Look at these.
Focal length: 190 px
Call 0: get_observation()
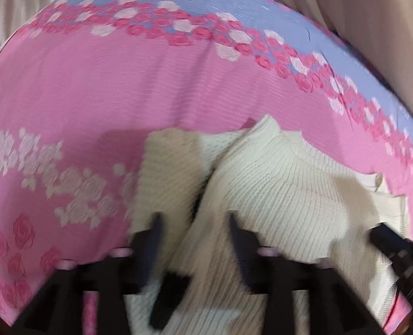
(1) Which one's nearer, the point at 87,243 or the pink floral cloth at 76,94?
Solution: The point at 87,243.
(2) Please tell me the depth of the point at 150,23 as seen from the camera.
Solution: ~22.3 centimeters.
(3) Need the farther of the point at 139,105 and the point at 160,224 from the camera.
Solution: The point at 139,105.
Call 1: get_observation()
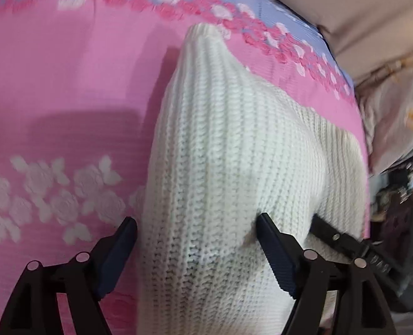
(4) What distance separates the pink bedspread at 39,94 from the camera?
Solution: ~10.1 centimeters.
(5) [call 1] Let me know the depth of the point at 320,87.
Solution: ~35.5 centimeters.
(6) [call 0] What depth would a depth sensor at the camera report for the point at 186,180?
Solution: ~13.9 centimeters.
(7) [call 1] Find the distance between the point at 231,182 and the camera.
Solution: ~10.5 centimeters.
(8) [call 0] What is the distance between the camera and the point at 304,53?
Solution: ~28.0 centimeters.
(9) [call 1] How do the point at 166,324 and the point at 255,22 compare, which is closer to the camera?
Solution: The point at 166,324.
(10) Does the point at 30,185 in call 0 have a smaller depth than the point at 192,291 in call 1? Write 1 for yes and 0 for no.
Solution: 0
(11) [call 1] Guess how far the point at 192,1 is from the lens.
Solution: ~20.4 centimeters.
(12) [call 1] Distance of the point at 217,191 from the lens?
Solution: ~10.2 centimeters.
